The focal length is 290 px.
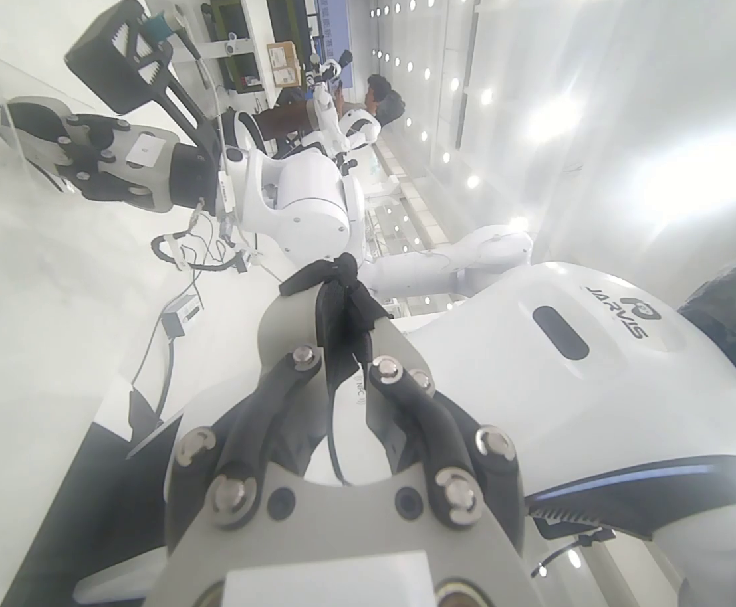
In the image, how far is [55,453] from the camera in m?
0.240

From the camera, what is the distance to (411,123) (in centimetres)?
620.7

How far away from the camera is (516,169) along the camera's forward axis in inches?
184.79

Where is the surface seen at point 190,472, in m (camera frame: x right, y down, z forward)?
(-0.041, 0.039, 0.068)

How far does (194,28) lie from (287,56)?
2.835 feet

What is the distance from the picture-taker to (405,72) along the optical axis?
19.225 feet

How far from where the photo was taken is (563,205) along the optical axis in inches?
166.00

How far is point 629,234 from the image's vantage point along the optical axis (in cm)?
355.8

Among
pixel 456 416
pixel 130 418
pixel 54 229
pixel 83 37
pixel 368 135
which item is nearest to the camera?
pixel 456 416

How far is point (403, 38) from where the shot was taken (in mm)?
5629

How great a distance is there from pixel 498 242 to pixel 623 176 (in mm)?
4214

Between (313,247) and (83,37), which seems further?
(313,247)

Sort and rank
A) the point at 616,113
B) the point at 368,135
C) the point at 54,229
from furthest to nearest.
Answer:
1. the point at 616,113
2. the point at 368,135
3. the point at 54,229

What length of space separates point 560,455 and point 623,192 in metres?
4.463

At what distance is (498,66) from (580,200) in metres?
2.442

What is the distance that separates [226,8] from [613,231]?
456.9cm

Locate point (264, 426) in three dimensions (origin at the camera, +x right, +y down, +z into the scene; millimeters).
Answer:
(-26, 30, 74)

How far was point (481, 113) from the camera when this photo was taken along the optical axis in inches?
196.44

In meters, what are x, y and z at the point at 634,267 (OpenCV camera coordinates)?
(3.040, -0.425, 3.569)

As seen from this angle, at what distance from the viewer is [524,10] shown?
155.48 inches

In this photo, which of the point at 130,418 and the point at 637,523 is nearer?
the point at 637,523

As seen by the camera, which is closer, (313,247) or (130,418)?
(313,247)

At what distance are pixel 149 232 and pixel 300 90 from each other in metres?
2.513
